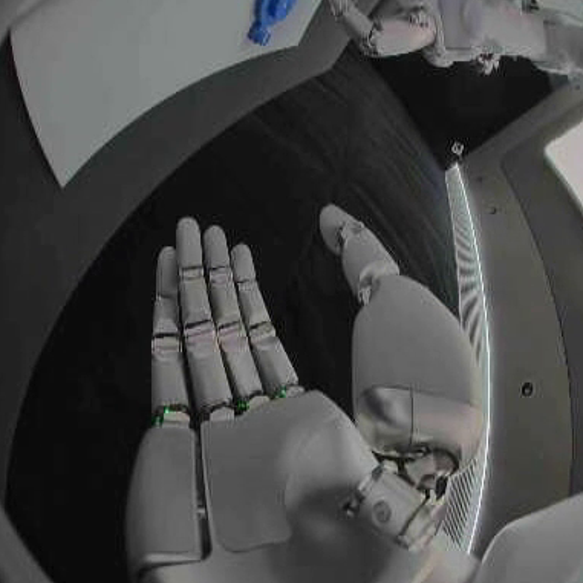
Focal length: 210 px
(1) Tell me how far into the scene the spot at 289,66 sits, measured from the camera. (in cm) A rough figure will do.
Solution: 33 cm
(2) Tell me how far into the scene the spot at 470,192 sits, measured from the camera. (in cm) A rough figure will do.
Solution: 165 cm
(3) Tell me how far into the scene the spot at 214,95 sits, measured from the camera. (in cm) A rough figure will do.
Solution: 21 cm
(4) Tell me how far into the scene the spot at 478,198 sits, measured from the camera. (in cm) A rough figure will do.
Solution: 152 cm
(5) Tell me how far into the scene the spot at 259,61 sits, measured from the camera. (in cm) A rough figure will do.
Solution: 23 cm
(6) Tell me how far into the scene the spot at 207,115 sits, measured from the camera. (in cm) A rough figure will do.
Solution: 23 cm
